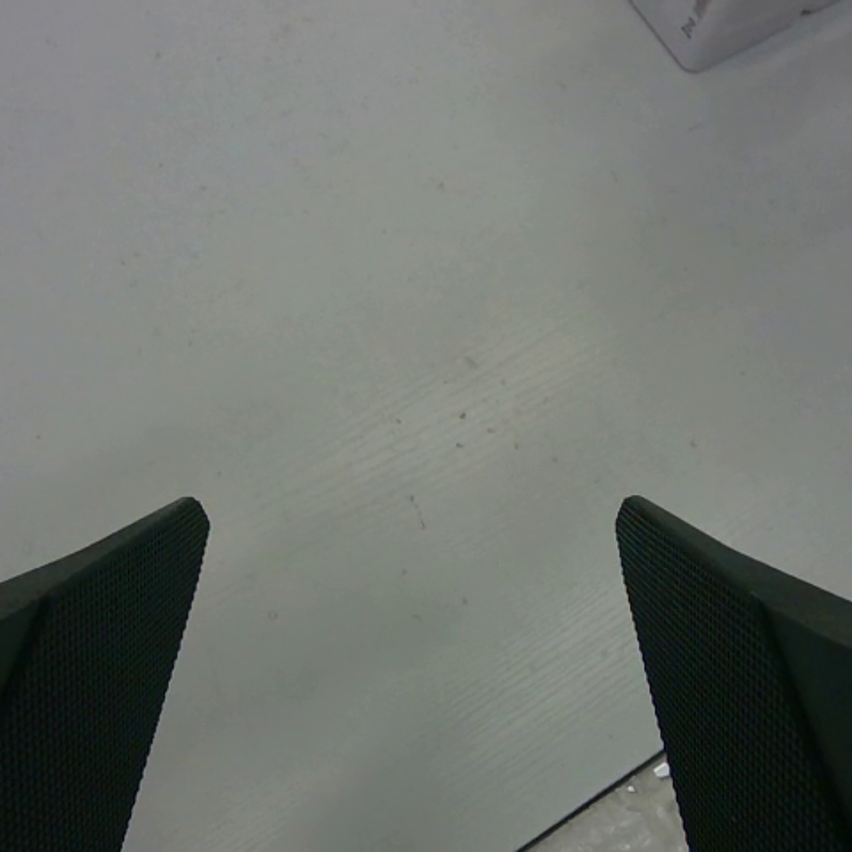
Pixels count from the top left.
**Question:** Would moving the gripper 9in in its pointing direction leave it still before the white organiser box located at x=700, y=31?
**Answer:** Yep.

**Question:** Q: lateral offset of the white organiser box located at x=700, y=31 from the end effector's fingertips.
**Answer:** Right by 15.9cm.

